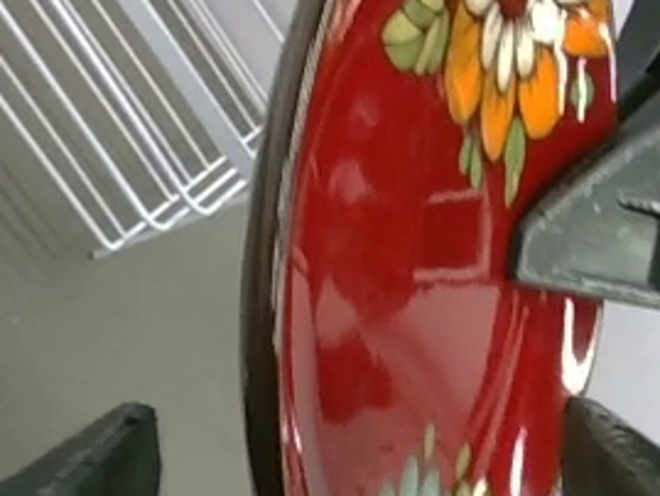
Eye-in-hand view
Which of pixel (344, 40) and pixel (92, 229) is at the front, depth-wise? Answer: pixel (344, 40)
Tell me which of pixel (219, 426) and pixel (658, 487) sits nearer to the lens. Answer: pixel (658, 487)
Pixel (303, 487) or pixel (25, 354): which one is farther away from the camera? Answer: pixel (25, 354)
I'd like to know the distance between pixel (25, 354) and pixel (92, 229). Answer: 9.5 cm
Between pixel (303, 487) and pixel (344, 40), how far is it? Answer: 5.9 cm
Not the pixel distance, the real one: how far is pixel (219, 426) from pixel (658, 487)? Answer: 40.3 cm
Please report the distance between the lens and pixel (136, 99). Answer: 57.4 cm
